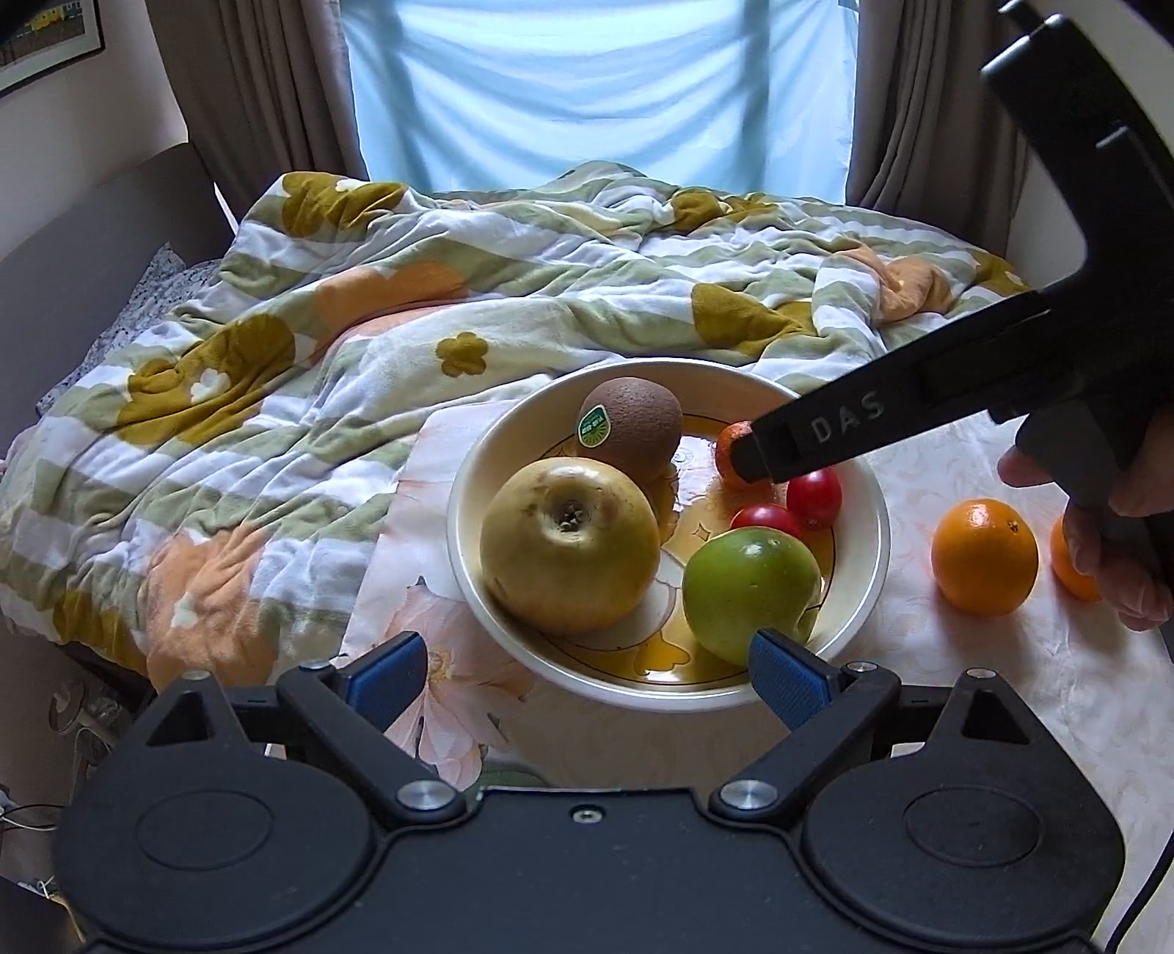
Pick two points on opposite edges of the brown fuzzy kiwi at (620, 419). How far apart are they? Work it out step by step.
Physical size ≈ 5.0 cm
Endpoints: (584, 402), (677, 447)
Size in the image = √((677 − 584)² + (447 − 402)²) = 103 px
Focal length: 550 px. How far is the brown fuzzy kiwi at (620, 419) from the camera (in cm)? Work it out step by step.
Distance from the camera = focal length × physical size ÷ size in the image = 550 × 5.0 ÷ 103 = 26.7 cm
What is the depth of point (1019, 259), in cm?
93.0
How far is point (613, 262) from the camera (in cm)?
76.1
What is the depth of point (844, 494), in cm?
24.3
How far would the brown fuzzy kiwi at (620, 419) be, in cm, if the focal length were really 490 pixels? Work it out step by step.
Distance from the camera = focal length × physical size ÷ size in the image = 490 × 5.0 ÷ 103 = 23.8 cm
